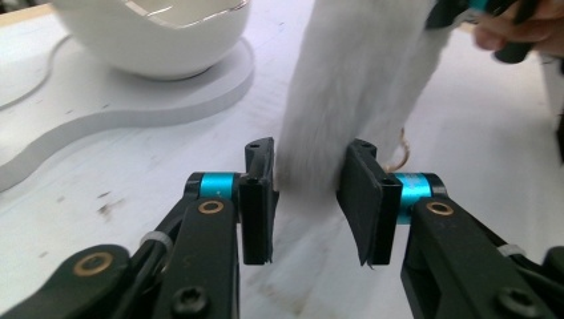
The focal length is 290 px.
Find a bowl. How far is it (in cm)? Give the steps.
Pixel: (161, 39)
Edges: (77, 39), (237, 39)
Span in pixels = 237 − 77 = 160 px
Real span ≈ 10.7 cm
Distance = focal length × real span / span in pixels = 290 × 10.7 / 160 = 19.4 cm
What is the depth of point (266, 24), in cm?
35.8
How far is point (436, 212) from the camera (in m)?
0.073
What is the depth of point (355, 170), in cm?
9.6
